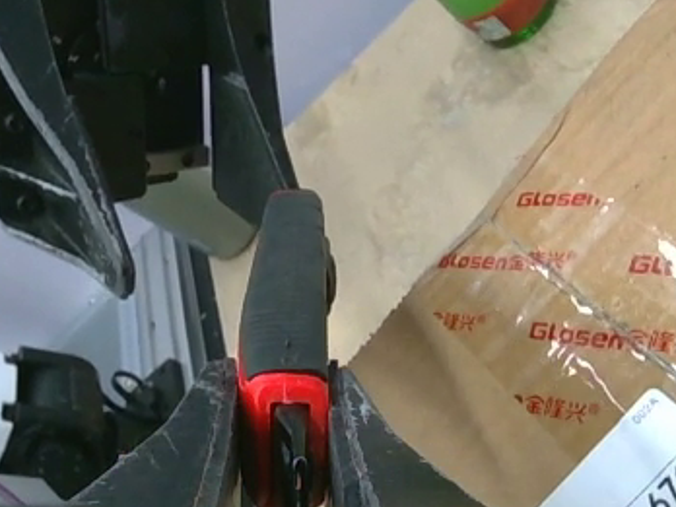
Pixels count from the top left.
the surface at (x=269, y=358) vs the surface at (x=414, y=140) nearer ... The surface at (x=269, y=358)
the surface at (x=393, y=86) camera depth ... 63 cm
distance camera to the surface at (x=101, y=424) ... 52 cm
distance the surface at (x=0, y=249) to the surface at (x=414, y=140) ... 45 cm
